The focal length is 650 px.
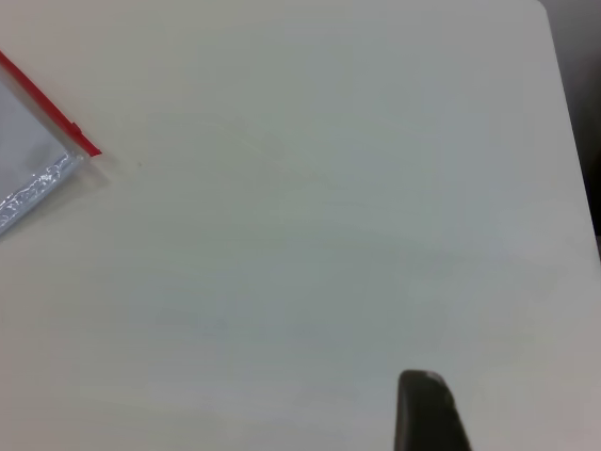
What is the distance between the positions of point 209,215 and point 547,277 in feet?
0.944

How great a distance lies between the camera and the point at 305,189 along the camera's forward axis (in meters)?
0.573

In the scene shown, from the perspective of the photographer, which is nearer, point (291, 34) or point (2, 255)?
point (2, 255)

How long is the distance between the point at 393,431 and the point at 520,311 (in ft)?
0.488

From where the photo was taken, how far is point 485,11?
726 millimetres

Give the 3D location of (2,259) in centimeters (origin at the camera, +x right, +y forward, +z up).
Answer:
(-23.6, 50.9, -2.7)

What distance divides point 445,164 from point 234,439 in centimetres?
31.2

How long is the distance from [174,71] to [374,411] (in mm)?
371

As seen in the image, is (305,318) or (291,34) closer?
(305,318)

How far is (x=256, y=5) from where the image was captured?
69.5 cm

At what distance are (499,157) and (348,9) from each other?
9.21 inches

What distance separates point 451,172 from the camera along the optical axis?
0.600 metres

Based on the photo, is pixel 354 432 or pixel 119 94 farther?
pixel 119 94

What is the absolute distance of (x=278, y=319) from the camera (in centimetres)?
50.5

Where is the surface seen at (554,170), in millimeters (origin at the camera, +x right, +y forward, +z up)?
(235, 615, 51)

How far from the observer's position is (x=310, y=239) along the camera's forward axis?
0.546m

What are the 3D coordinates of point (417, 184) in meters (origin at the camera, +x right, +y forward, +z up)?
(0.105, 0.589, 0.036)

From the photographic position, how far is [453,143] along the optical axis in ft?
2.033

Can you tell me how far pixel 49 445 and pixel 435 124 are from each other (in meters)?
0.433

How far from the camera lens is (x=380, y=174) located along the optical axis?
23.29 inches

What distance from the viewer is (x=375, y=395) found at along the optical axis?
48.1cm
